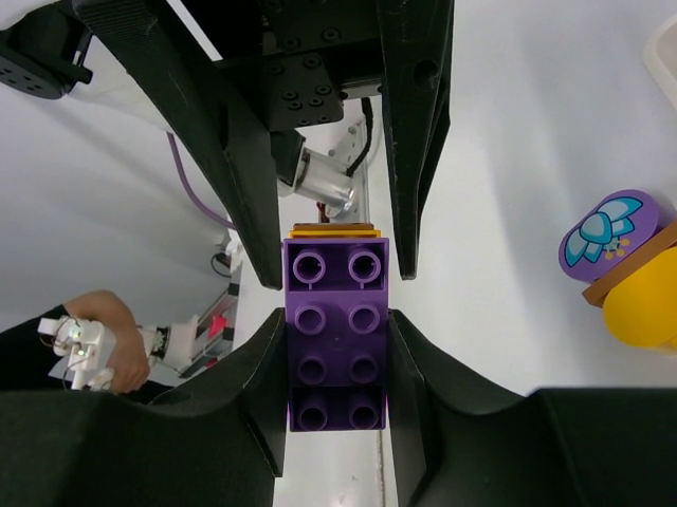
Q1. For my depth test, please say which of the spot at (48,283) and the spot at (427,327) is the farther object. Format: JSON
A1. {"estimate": "spot at (48,283)"}

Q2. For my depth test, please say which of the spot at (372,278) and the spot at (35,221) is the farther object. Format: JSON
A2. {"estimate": "spot at (35,221)"}

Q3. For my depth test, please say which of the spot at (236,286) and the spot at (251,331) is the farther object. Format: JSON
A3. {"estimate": "spot at (236,286)"}

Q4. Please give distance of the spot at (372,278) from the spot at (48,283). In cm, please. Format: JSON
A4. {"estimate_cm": 177.9}

